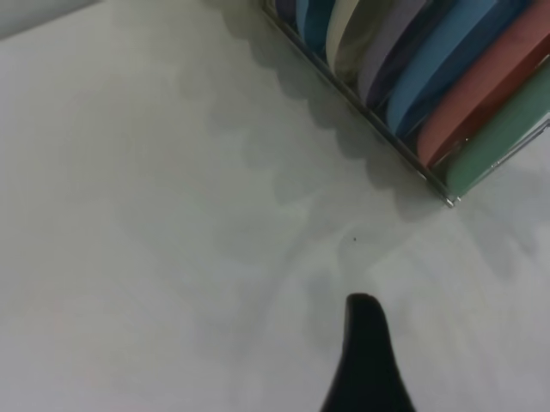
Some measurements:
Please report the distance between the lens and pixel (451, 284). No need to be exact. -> about 43 centimeters
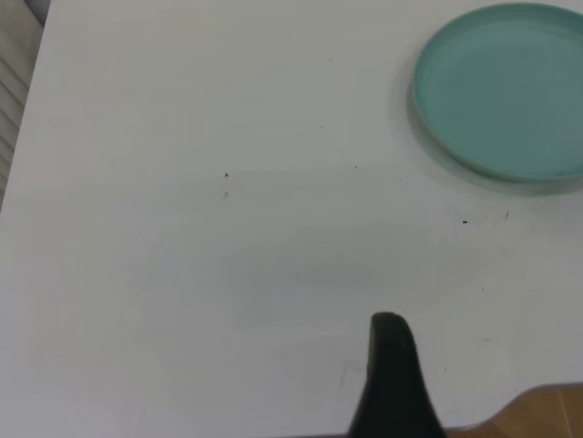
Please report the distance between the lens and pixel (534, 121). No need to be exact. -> about 50 centimeters
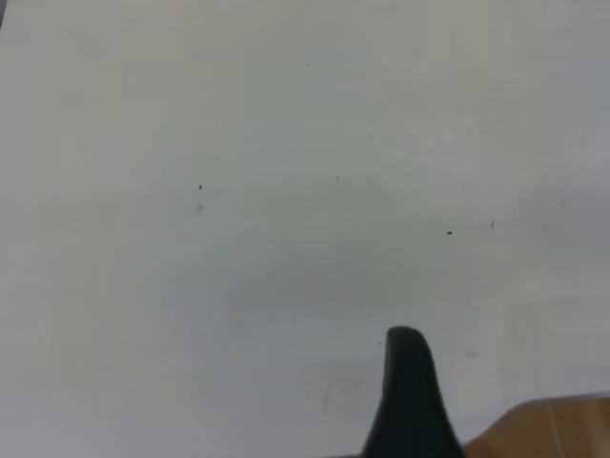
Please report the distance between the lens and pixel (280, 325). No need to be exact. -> about 45 centimeters
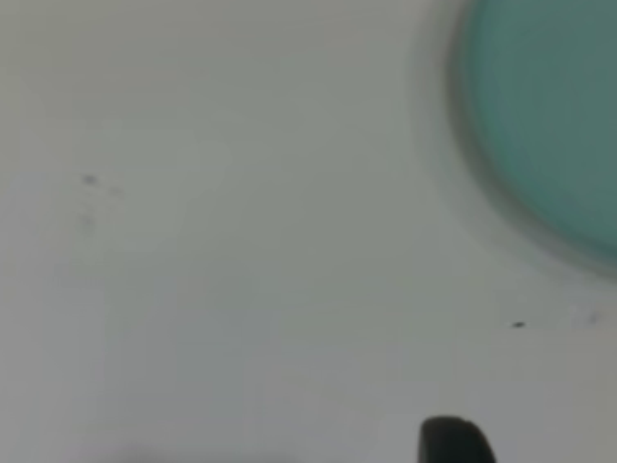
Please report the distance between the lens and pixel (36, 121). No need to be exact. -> about 49 centimeters
